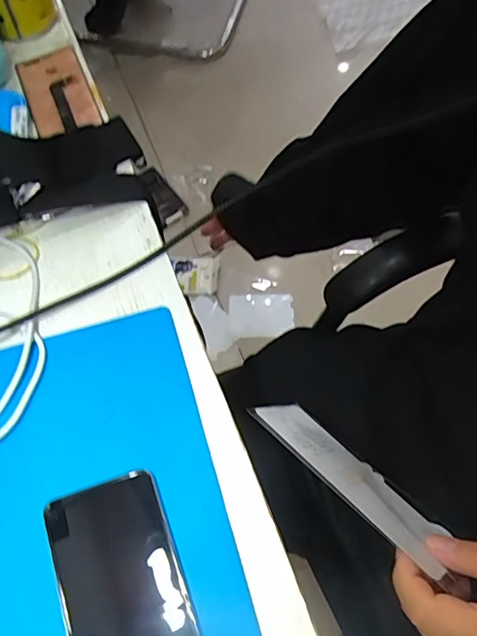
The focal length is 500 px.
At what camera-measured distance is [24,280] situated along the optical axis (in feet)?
1.279

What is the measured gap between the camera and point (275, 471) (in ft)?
1.827

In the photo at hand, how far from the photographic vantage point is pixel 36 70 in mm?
521

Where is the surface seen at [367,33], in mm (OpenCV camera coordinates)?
(420, -909, 1882)

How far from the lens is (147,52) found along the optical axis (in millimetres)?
1988

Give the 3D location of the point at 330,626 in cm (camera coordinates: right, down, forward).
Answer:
(9.8, 32.7, 48.2)

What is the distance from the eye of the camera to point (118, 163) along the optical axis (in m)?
0.441

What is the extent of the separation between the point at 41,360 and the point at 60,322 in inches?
1.67

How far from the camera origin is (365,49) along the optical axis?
1.852m

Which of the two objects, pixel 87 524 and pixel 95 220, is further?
pixel 95 220

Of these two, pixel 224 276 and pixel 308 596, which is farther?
pixel 224 276

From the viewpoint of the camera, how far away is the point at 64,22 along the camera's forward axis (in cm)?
53.9

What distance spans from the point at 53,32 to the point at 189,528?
503 mm

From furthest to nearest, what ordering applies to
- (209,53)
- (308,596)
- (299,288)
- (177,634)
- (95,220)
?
1. (209,53)
2. (299,288)
3. (308,596)
4. (95,220)
5. (177,634)

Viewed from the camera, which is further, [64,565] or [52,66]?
[52,66]

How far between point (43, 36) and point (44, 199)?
242 millimetres

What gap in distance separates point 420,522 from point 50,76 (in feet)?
1.676

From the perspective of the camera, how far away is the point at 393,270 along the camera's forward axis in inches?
21.17

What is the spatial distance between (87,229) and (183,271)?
949mm

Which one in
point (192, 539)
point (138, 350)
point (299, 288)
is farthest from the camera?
point (299, 288)

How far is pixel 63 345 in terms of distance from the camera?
0.348 metres

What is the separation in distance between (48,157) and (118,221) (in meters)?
0.067

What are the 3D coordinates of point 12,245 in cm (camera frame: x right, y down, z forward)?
(-17.8, -5.3, 39.8)
